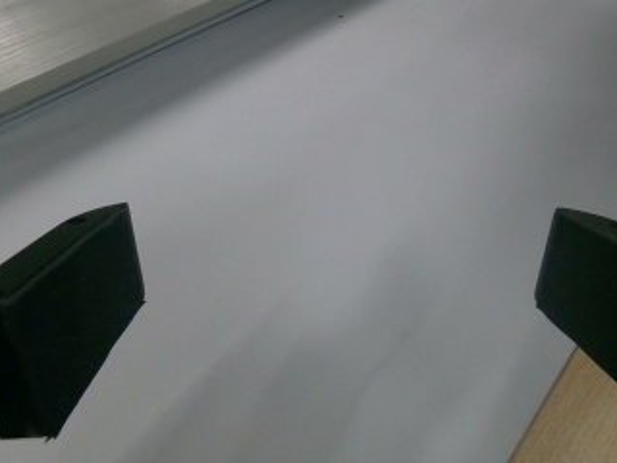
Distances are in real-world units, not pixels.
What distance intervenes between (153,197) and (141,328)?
0.188ft

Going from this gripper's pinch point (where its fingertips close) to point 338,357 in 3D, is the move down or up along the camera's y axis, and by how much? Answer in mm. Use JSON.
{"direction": "down", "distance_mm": 40}

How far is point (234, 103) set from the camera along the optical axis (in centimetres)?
20.8

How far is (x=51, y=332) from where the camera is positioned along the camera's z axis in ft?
0.224

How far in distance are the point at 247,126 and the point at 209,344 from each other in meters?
0.107

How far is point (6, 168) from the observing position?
0.177 m

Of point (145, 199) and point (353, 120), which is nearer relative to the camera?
point (145, 199)

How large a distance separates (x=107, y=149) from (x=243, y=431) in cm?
13.4

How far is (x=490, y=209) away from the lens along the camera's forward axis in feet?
0.584

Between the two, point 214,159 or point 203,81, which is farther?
point 203,81

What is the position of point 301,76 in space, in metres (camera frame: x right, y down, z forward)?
(-0.004, -0.083, 0.224)

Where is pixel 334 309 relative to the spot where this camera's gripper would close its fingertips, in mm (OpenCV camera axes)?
(-1, 26, 36)

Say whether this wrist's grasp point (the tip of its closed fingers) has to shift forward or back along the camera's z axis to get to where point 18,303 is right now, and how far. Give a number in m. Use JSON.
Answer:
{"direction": "back", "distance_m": 0.050}

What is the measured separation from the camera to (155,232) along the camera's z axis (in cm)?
16.3

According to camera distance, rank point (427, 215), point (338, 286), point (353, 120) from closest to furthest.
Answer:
1. point (338, 286)
2. point (427, 215)
3. point (353, 120)

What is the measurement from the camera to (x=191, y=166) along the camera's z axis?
0.183m

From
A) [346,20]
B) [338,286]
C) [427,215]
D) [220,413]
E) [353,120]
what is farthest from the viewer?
[346,20]

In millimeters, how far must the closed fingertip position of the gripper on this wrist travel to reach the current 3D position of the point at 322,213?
61

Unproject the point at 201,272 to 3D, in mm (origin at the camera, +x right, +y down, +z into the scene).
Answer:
(-39, 15, 153)

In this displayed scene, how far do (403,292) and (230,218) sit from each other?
0.073 metres

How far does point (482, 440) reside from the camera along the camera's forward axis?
12.5 cm

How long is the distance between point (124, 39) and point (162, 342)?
0.157 m

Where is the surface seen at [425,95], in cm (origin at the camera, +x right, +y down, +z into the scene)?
(6.2, -7.2, 22.0)

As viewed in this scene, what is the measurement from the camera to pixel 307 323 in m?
0.144

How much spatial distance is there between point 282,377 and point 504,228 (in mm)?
109

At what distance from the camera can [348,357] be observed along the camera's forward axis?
0.138 meters

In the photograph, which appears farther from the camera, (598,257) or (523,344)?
(523,344)
